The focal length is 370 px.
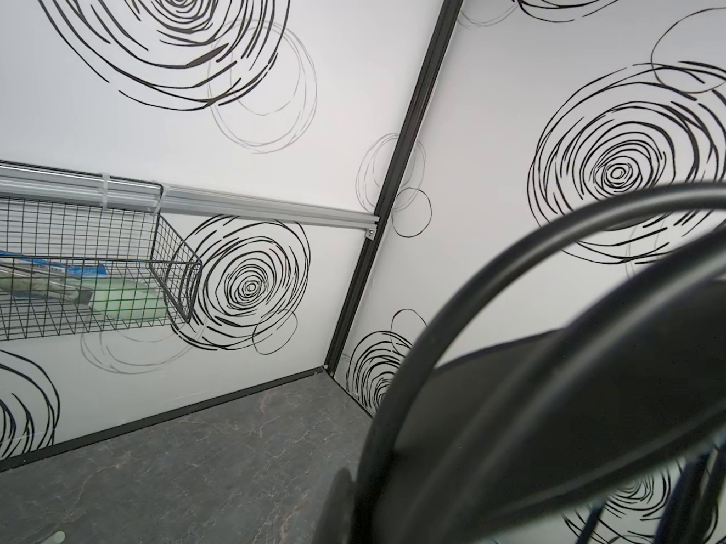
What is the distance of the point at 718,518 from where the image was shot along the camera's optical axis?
1.776ft

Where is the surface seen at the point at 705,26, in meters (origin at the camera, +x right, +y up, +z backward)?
(0.517, 0.348, -0.547)

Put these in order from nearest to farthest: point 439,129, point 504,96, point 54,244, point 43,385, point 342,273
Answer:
point 54,244 → point 43,385 → point 504,96 → point 439,129 → point 342,273

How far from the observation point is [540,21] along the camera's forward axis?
70.4 centimetres

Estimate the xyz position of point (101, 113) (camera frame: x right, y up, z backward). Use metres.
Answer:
(-0.343, 0.194, -0.488)

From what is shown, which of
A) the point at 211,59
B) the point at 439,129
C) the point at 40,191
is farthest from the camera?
the point at 439,129

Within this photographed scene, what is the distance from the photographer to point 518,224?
0.733m

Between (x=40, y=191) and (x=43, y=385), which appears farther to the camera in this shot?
(x=43, y=385)

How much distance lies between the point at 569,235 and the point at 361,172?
2.669 ft

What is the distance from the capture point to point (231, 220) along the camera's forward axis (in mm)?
691

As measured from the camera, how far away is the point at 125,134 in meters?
0.516

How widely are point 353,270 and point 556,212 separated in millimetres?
504

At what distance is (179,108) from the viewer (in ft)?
1.794

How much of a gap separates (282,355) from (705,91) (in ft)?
3.077

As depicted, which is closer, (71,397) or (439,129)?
(71,397)

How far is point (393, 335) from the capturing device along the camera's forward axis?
0.948m

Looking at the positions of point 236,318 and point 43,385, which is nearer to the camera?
point 43,385

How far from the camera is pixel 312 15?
0.621 meters

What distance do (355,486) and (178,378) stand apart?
780 millimetres

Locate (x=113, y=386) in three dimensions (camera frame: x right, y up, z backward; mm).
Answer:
(-447, -193, -666)

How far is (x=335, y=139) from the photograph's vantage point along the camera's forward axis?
0.763 m

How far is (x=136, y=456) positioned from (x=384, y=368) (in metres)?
0.560

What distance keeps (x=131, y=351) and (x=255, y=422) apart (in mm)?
278
